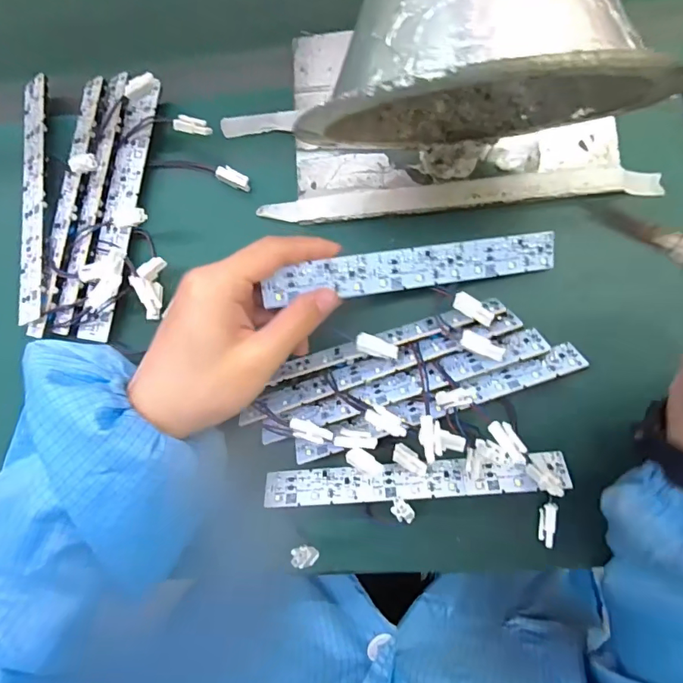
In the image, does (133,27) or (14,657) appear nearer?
(14,657)

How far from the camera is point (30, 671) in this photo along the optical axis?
263mm

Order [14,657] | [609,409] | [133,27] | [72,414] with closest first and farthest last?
1. [72,414]
2. [14,657]
3. [609,409]
4. [133,27]

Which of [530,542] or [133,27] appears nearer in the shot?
[530,542]

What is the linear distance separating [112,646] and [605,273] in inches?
15.51

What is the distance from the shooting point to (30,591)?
26.5 centimetres

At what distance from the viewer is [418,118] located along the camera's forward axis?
291 mm

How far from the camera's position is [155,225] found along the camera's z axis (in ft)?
1.134

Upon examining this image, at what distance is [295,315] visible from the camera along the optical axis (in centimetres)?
26.6

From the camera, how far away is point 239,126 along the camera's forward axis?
34.8 centimetres

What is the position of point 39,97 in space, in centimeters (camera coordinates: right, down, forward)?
(-22.8, -18.5, 35.9)

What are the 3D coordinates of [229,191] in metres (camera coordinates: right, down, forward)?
(-0.082, -0.110, 0.345)

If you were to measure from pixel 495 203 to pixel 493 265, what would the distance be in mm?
50

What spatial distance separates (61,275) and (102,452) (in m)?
0.176

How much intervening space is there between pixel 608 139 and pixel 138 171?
32.9 cm

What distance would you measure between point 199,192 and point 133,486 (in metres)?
0.212

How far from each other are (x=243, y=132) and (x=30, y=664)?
357mm

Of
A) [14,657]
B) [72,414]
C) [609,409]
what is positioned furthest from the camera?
[609,409]

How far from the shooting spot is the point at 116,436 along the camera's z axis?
225 mm

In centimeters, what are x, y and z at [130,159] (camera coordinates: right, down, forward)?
(-15.3, -13.2, 34.3)

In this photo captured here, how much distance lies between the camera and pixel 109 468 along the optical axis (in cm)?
22.9

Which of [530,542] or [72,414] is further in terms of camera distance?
[530,542]

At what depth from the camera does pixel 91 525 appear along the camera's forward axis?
239 mm
